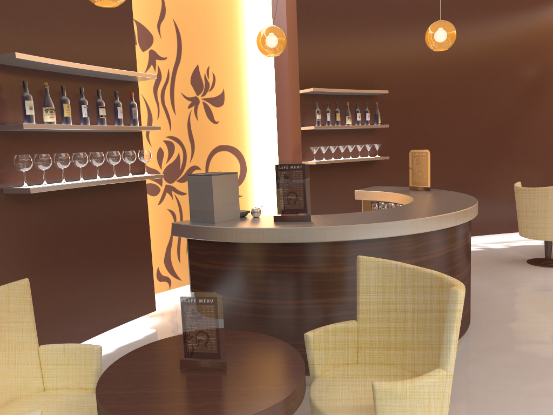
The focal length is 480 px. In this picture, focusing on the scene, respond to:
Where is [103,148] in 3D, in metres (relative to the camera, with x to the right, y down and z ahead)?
(-1.45, -0.50, 4.04)

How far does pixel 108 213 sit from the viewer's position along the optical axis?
409 cm

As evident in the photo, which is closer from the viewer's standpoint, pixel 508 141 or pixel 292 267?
pixel 292 267

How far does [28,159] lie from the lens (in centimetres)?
322

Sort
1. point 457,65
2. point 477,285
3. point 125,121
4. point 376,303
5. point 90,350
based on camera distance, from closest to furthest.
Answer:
point 90,350, point 376,303, point 125,121, point 477,285, point 457,65

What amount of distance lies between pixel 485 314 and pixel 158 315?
10.2 ft

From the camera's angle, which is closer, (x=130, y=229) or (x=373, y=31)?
(x=130, y=229)

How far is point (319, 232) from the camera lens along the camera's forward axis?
301cm

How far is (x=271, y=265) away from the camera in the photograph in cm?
313

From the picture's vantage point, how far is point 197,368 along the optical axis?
6.75 feet

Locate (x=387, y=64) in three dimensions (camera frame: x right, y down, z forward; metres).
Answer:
(1.52, -1.97, 6.58)

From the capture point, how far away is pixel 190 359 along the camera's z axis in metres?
2.08

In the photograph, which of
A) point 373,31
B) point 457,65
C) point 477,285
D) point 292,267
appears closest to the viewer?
point 292,267

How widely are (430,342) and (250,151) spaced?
4442 mm

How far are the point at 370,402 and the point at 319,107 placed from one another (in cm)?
448

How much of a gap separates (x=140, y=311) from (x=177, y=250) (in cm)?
130

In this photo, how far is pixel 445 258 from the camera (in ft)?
11.2

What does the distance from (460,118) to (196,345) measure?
621 centimetres

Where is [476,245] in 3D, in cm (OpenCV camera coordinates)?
(303, 57, 724)

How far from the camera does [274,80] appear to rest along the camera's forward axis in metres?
6.59

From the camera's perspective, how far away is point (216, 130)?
19.5 feet

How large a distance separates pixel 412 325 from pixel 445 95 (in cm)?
541

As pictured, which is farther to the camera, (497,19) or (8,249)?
(497,19)
